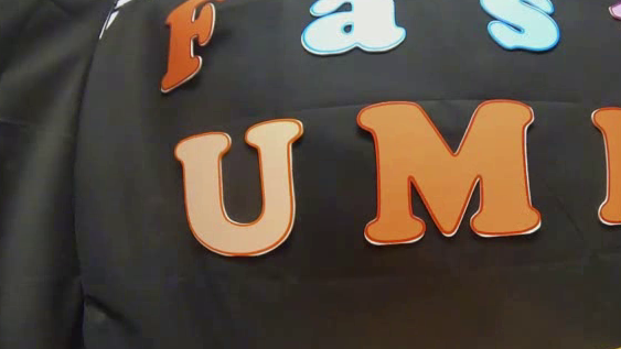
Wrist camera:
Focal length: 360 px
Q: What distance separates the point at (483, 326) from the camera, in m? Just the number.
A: 0.599
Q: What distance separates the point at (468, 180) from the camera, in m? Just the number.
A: 0.619
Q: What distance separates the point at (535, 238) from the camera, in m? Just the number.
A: 0.597
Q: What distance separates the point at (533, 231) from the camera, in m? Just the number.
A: 0.591
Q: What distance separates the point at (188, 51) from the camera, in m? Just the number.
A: 0.783
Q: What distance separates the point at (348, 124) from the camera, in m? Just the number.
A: 0.685
